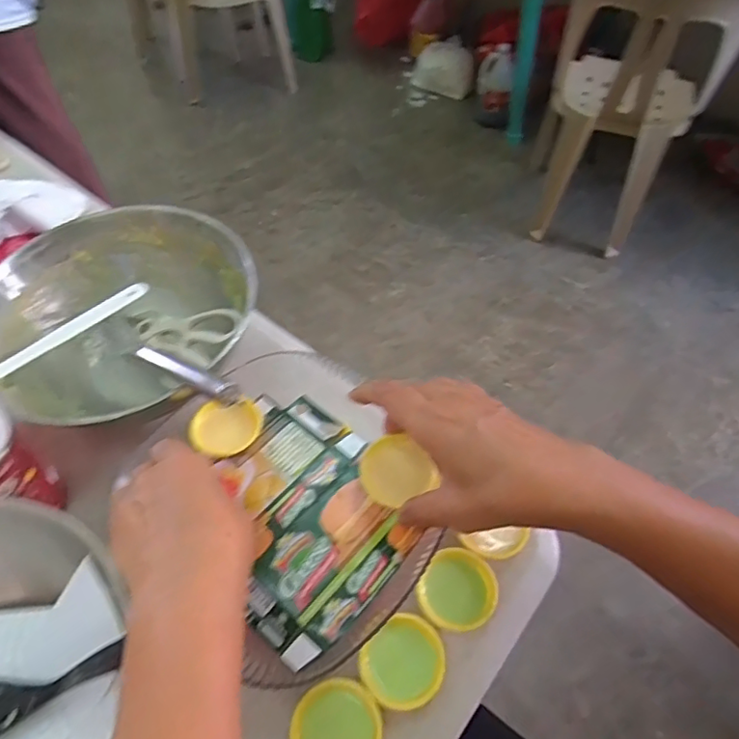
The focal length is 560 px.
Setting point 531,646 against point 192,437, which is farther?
point 531,646

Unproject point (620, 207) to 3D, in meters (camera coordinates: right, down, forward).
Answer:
(0.765, -0.493, 1.677)

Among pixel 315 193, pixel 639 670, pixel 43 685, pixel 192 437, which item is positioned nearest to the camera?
pixel 43 685

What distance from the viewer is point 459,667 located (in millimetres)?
406

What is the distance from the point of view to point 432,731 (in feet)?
1.253

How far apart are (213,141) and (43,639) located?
1987 mm

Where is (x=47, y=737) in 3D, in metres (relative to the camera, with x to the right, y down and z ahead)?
(-0.196, 0.224, 0.349)

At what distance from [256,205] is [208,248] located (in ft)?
5.132

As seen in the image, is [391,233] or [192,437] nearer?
[192,437]

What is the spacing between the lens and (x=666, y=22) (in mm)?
1187

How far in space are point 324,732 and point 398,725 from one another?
56 mm

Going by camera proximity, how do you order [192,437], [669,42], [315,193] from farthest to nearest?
1. [315,193]
2. [669,42]
3. [192,437]

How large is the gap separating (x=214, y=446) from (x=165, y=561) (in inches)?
6.35

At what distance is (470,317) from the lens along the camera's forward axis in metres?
1.659

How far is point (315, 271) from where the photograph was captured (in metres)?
1.671

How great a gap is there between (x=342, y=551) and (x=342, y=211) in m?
1.586

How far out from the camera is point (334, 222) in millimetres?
1852

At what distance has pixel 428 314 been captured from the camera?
1.680 m

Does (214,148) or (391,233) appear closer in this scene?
(391,233)

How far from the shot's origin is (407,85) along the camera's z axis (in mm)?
2432

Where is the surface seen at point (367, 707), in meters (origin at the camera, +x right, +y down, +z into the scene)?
(-0.002, 0.217, 0.366)

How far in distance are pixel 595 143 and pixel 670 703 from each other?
4.898 ft

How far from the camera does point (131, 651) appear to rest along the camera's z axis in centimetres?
27.1
